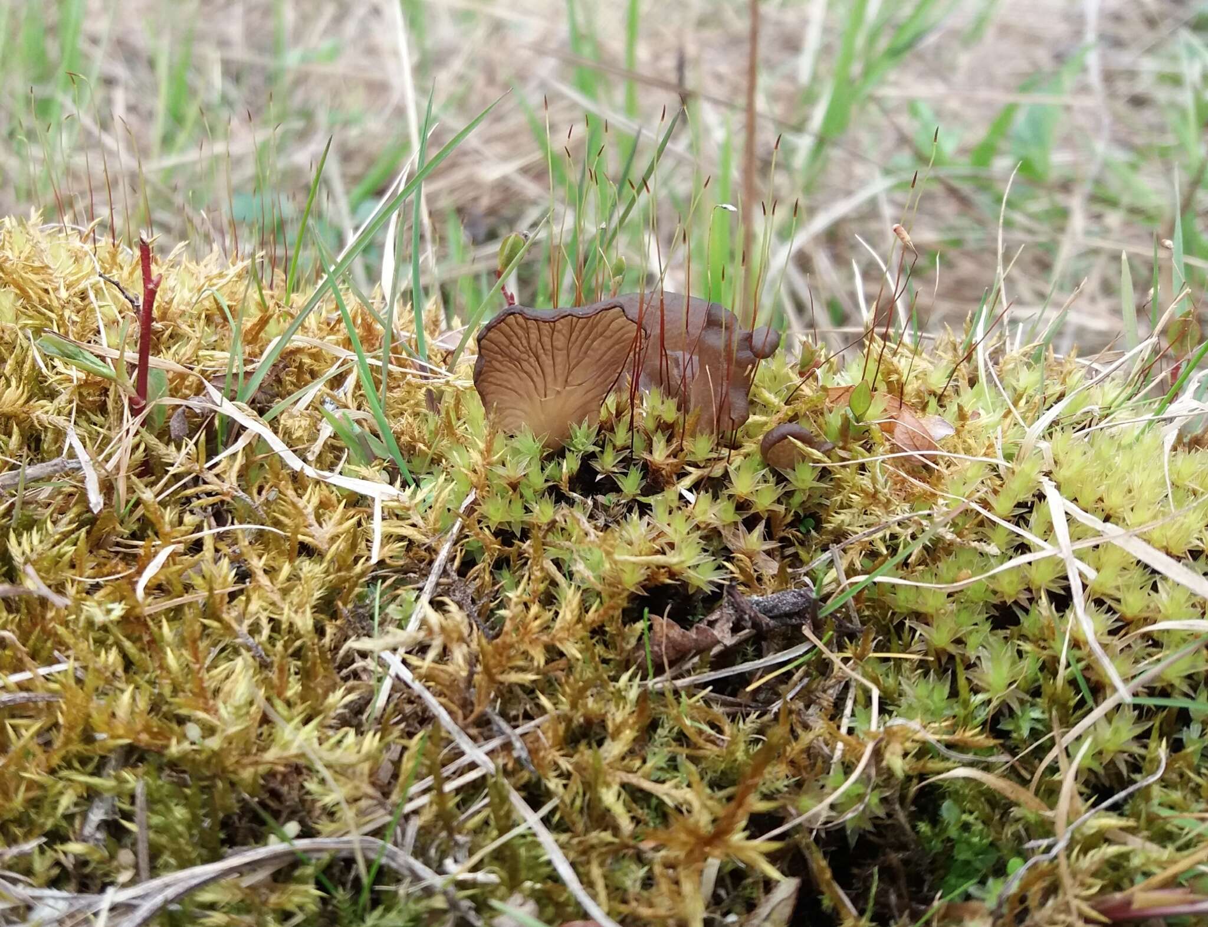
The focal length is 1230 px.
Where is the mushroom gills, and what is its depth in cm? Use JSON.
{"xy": [551, 366], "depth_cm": 11.2}
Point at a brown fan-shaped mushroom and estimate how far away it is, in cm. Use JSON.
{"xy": [599, 353], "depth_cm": 11.4}
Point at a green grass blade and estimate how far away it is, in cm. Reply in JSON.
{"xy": [358, 249], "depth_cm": 12.1}
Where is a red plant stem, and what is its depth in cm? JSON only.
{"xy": [145, 326], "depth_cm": 11.2}
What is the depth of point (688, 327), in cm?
11.7
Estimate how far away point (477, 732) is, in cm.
9.7
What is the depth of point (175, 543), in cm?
10.6
